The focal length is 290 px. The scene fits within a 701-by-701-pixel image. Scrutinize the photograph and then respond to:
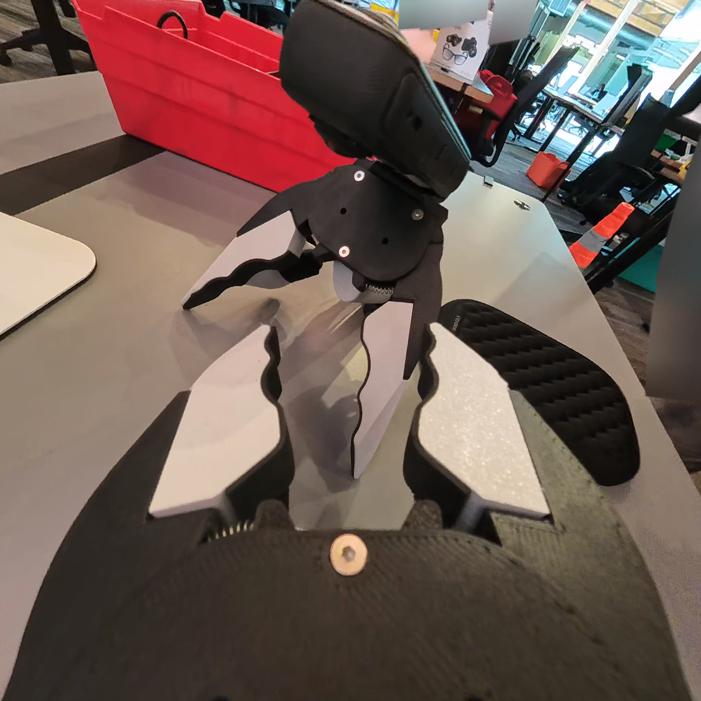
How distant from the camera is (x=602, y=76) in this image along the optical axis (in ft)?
14.895

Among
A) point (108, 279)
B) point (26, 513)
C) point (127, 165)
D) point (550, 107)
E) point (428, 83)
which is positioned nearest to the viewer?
point (428, 83)

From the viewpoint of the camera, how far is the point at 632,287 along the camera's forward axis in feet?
8.778

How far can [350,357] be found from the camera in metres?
0.225

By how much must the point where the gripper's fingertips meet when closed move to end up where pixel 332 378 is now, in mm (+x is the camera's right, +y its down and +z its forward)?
(-13, 31, 66)

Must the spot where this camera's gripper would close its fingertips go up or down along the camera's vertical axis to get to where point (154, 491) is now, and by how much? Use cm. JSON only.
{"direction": "down", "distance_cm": 4.1}

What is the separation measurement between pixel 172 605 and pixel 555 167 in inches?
192.41

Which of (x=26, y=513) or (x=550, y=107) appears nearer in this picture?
(x=26, y=513)

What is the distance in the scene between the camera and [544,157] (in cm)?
368.5

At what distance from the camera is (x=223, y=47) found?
402mm

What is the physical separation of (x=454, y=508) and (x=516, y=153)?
19.649ft

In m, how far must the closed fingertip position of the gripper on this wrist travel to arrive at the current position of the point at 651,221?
2.637

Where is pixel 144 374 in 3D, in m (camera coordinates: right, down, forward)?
(-0.121, 0.014, 0.173)

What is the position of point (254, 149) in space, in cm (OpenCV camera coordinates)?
(-10.1, -21.1, 30.9)

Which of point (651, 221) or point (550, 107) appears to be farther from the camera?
point (550, 107)

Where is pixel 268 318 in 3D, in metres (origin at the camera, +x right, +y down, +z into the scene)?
(-0.063, -0.025, 0.226)

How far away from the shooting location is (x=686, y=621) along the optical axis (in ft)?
0.565

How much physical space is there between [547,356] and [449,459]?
0.248 m

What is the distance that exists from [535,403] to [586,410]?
0.161ft

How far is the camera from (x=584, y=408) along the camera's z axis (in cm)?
23.4

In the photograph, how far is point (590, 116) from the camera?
3.494 meters

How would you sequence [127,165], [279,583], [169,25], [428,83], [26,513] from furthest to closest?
[169,25] > [127,165] > [26,513] > [428,83] > [279,583]

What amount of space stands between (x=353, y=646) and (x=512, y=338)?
10.72 inches

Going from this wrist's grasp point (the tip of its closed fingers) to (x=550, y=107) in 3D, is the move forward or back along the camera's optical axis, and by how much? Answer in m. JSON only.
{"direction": "forward", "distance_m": 4.594}

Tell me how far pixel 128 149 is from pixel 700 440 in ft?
1.941

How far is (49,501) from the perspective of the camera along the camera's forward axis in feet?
0.422

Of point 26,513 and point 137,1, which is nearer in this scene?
point 26,513
